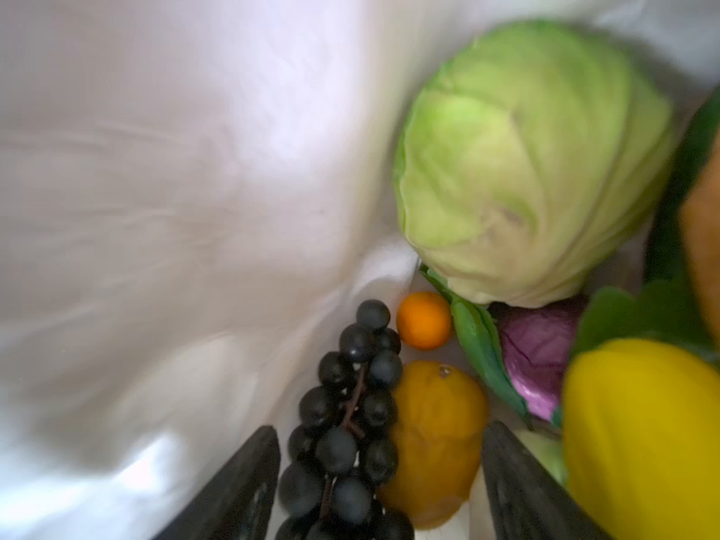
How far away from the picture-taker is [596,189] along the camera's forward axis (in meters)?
0.078

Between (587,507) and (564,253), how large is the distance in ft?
0.213

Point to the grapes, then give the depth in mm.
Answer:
(348,397), 151 mm

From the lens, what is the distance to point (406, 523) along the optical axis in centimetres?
12.8

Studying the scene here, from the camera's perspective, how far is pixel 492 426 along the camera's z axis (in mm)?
87

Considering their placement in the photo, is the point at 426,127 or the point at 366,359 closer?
the point at 426,127

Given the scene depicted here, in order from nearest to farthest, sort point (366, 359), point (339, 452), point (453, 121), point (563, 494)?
point (563, 494) < point (453, 121) < point (339, 452) < point (366, 359)

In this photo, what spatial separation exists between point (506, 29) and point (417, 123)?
0.121ft

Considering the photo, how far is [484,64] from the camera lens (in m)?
0.084

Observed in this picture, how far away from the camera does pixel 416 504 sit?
135 mm

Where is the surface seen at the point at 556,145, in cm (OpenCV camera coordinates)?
(5.3, -3.1, 7.7)

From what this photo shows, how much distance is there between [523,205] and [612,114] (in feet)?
0.097

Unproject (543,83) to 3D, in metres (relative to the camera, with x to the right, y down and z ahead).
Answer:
(0.049, -0.047, 0.077)

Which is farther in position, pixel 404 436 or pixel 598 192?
pixel 404 436

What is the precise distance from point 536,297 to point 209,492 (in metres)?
0.109

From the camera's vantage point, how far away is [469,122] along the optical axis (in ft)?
0.273

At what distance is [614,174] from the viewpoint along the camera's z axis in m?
0.077

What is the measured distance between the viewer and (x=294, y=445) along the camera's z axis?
14.4 centimetres
